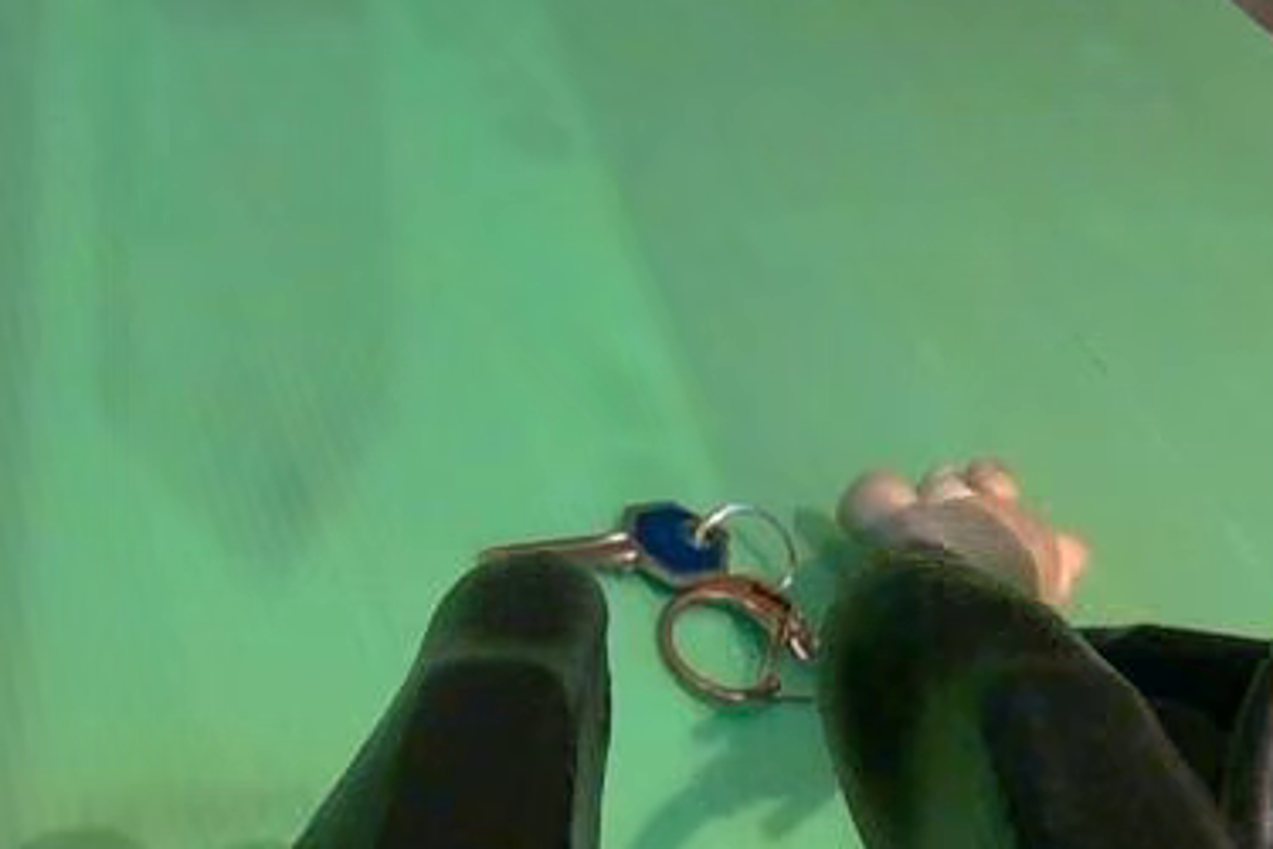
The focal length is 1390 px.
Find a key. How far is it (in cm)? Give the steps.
Location: (660, 545)
Opposite edges: (510, 546), (728, 546)
Size in pixels = 728 - 510 = 218 px
Actual size ~ 3.9 cm
Depth = focal length * actual size / size in pixels = 1390 * 3.9 / 218 = 24.9 cm
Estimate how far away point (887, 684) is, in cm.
8.8
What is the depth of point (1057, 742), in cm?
7.1
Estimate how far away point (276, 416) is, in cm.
23.2
